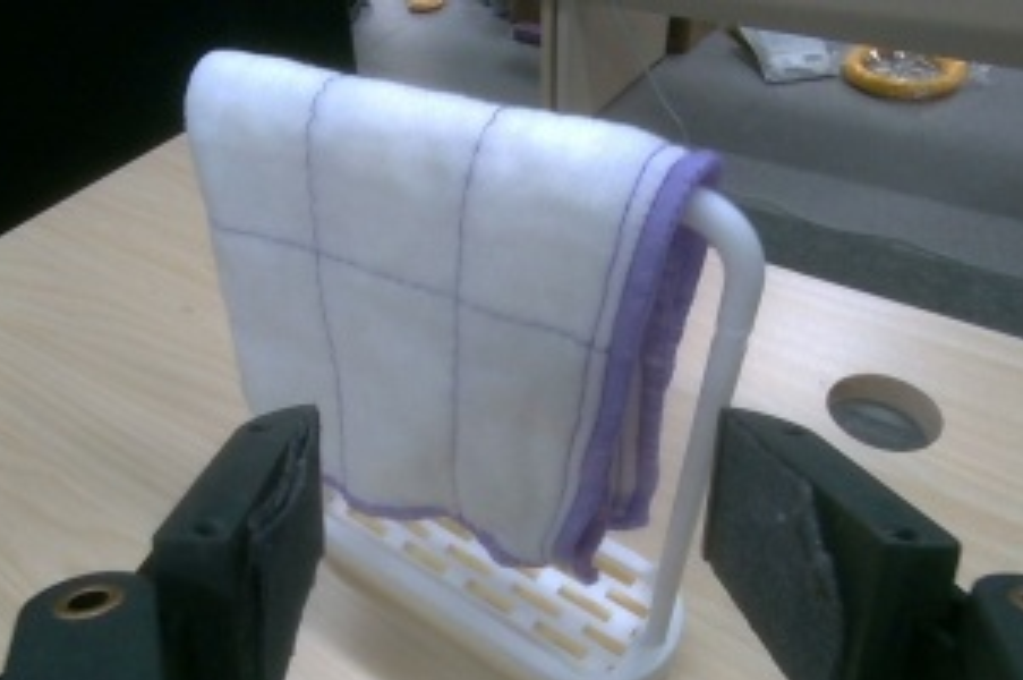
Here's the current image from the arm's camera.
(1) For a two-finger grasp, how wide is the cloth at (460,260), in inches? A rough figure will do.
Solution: Maybe 5 in.
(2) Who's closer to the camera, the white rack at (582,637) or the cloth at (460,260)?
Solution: The cloth.
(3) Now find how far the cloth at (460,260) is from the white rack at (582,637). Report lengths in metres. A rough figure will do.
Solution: Just about 0.16 m.
